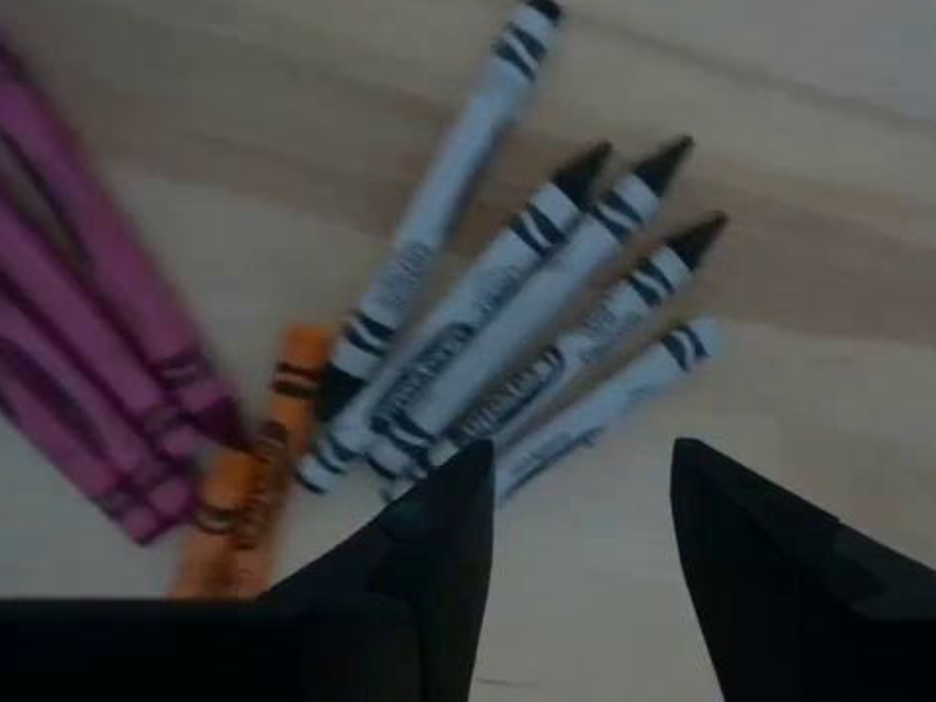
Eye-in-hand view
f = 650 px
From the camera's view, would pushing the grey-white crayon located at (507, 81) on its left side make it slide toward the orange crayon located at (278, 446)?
no

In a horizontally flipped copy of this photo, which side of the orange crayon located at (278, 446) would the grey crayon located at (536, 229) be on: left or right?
left

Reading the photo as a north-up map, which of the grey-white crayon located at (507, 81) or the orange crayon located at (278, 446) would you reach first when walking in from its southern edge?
the orange crayon

